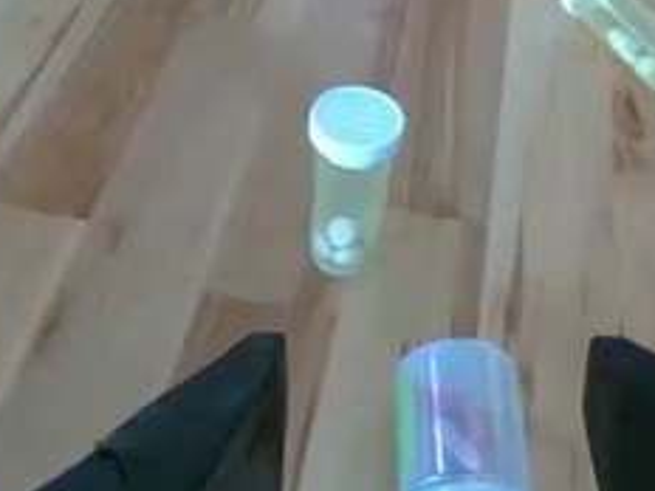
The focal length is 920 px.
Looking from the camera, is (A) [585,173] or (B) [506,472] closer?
(B) [506,472]

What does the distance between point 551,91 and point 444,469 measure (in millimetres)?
188

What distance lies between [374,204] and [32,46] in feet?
0.559

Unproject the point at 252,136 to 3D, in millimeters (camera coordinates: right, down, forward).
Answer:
(-27, -40, 340)

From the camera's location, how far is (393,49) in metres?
0.376

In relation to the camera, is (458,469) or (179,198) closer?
(458,469)

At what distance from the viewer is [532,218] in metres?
0.321

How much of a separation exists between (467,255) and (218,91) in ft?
0.385

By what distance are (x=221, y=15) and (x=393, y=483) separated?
0.711 feet

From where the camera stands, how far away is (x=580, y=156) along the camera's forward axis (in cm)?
34.3

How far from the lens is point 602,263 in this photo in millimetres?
310

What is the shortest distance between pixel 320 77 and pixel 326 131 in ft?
0.373

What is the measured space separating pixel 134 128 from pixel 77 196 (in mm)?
37

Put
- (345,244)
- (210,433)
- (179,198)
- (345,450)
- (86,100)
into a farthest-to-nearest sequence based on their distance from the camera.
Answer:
(86,100), (179,198), (345,244), (345,450), (210,433)

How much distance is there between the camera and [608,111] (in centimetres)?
35.9

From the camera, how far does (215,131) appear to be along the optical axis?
0.340m

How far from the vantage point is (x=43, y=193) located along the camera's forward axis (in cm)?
31.6

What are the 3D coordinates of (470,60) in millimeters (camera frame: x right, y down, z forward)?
(59, -77, 375)

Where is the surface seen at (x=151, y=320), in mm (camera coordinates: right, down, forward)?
(-54, 23, 286)

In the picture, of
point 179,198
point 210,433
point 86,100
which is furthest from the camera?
point 86,100

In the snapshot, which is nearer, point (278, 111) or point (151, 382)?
point (151, 382)

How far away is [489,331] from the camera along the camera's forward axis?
29.0 cm

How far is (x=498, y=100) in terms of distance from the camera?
360 mm
